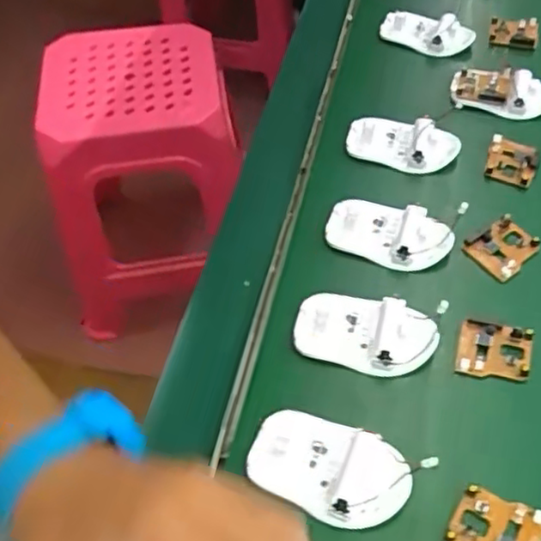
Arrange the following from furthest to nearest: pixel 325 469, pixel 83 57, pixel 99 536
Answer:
1. pixel 83 57
2. pixel 325 469
3. pixel 99 536

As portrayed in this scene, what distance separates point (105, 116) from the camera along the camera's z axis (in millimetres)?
1136

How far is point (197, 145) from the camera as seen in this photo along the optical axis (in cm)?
112.7

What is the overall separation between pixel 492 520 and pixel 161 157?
0.852m

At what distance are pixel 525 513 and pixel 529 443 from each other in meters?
0.242

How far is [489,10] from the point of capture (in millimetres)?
782

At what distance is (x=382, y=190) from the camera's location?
57.5cm

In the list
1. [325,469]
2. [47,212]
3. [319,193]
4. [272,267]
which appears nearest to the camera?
[325,469]

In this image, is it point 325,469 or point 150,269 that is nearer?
point 325,469

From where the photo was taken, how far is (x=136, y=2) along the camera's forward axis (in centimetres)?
174.7

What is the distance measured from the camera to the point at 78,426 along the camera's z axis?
32.0cm

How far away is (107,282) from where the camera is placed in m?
1.275

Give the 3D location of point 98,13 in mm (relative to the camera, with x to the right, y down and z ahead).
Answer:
(-450, -686, 1824)

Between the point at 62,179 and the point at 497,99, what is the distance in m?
0.781

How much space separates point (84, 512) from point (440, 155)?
424mm

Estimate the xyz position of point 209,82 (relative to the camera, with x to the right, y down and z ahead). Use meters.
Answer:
(-0.102, -0.327, 1.169)

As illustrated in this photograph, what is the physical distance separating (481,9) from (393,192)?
353 mm

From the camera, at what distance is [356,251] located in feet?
1.706

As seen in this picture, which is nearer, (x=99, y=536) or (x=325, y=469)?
(x=99, y=536)

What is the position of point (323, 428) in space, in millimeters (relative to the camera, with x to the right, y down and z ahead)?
(35, 100, 424)

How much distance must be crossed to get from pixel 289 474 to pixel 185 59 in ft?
3.104

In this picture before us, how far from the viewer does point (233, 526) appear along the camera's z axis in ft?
0.900

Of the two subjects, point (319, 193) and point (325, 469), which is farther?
point (319, 193)
